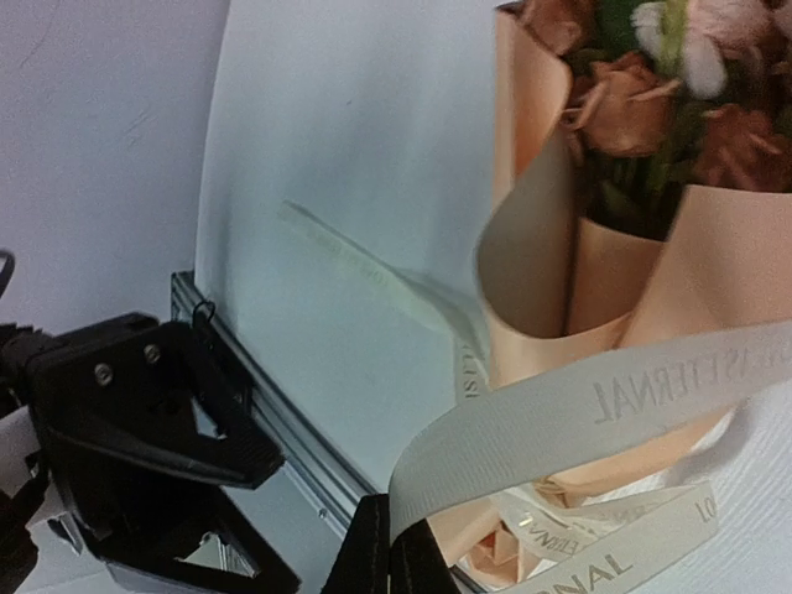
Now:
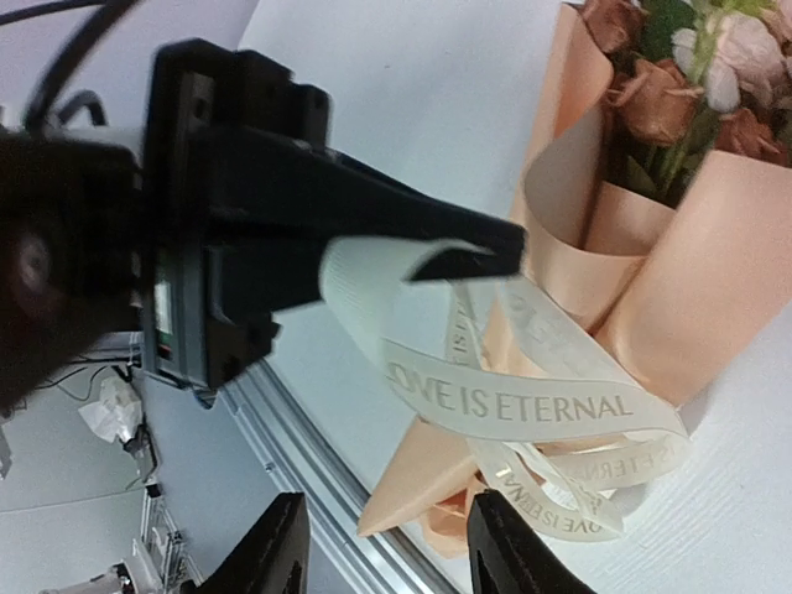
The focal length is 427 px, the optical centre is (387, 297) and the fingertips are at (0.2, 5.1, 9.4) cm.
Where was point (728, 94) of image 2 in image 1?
[711, 73]
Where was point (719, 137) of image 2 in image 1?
[706, 144]
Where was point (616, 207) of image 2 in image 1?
[599, 246]
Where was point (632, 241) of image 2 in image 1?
[622, 283]
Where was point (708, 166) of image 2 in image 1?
[688, 205]
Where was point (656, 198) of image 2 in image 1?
[641, 229]
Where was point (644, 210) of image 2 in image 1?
[629, 247]
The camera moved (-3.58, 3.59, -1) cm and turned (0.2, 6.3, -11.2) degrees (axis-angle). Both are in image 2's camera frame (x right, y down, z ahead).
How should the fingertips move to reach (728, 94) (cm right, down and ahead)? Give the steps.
Same point in image 1: (711, 73)
Lens distortion: too large to triangulate
Depth by eye ≈ 14.9 cm
Right of the camera ≈ 17.1 cm
Down from the camera ≈ -10.2 cm
From the fingertips = (right, down, depth) - fingertips = (17.1, -10.2, 14.9) - (0.2, 5.1, 9.4) = (16.9, -15.3, 5.5) cm
Would closing now pinch that exact spot? no
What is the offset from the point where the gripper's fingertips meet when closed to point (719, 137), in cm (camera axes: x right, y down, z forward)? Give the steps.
Same point in image 1: (706, 144)
Lens distortion: too large to triangulate
Depth by eye ≈ 13.7 cm
Right of the camera ≈ 14.4 cm
Down from the camera ≈ -6.9 cm
From the fingertips = (right, down, depth) - fingertips = (14.4, -6.9, 13.7) - (0.2, 5.1, 9.4) = (14.2, -12.0, 4.3) cm
Would closing now pinch that exact spot? no
